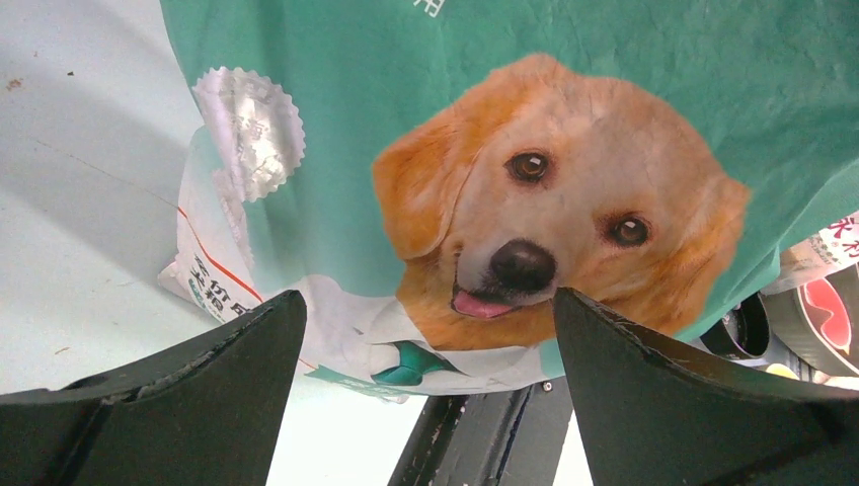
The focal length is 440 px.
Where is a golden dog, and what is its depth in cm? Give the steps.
Position in the image: (556, 187)
Edges: (382, 212), (738, 182)
Apparent size = sqrt((738 - 382)^2 + (212 - 182)^2) = 357 px
True size: about 10.4 cm
Distance = focal length * true size / apparent size = 440 * 10.4 / 357 = 12.8 cm
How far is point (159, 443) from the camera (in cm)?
7.1
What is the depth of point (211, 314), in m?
0.314
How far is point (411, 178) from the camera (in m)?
0.135
